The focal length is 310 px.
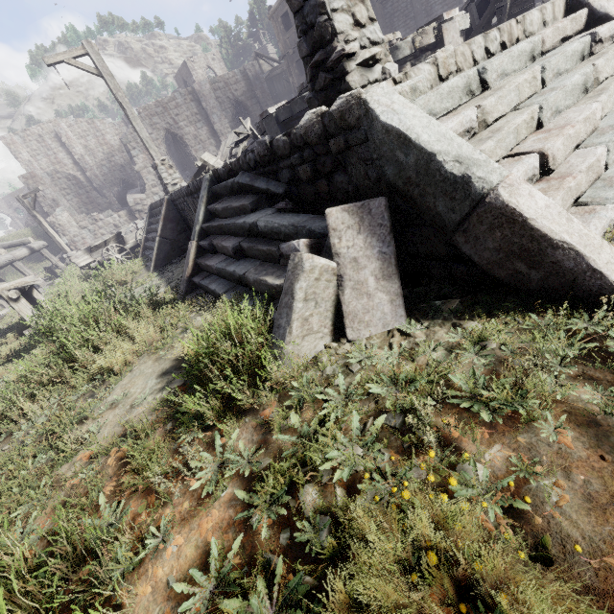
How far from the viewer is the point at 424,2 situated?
65.9 ft

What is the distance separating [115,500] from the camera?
6.78ft

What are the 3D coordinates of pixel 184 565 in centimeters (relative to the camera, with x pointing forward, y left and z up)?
(162, 65, -136)

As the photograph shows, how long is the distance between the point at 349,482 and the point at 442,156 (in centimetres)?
213

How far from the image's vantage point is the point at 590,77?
3047 millimetres

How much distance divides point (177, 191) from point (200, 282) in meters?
3.97

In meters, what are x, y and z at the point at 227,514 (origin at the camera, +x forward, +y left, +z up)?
(1.76, 0.45, -1.19)

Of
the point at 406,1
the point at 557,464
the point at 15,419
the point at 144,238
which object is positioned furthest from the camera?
the point at 406,1

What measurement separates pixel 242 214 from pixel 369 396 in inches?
130

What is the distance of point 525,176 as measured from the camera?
230 cm

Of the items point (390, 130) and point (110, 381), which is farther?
point (110, 381)

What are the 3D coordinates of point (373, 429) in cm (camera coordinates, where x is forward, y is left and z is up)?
(171, -37, -68)

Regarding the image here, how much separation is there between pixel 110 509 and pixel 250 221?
9.69 feet

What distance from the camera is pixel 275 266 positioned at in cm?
338

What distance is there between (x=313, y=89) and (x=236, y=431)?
11.8ft

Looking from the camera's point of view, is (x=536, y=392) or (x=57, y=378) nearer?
(x=536, y=392)

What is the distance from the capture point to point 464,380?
1.79 m

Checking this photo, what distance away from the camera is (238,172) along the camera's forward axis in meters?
4.53

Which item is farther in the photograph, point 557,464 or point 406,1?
point 406,1

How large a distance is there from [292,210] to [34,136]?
153ft

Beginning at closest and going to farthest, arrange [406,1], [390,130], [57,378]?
1. [390,130]
2. [57,378]
3. [406,1]

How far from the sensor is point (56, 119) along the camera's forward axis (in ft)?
115

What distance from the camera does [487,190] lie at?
6.65ft
